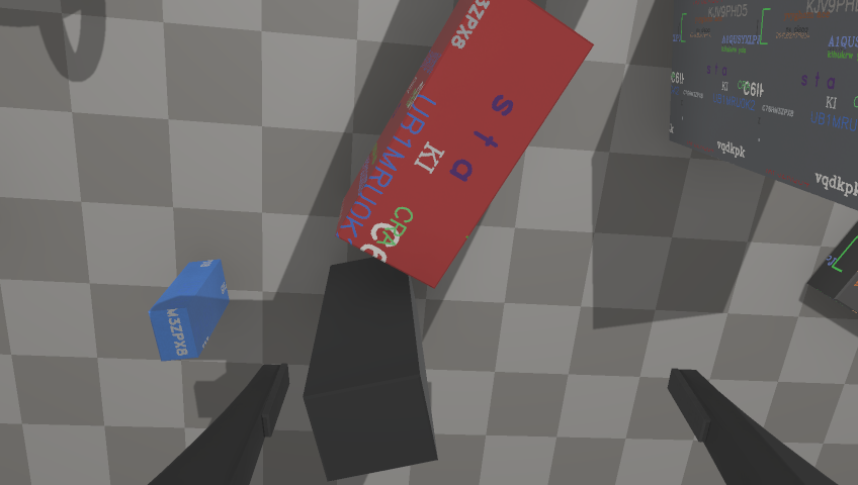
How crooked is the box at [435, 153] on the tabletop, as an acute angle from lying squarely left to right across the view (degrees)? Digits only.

59

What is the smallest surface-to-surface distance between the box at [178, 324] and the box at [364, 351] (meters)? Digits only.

0.053

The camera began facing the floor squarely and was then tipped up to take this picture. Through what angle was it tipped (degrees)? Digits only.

20

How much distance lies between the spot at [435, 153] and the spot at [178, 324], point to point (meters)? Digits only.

0.127

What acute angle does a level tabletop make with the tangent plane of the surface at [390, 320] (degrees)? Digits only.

90

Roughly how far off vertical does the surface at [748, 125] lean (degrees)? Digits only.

0

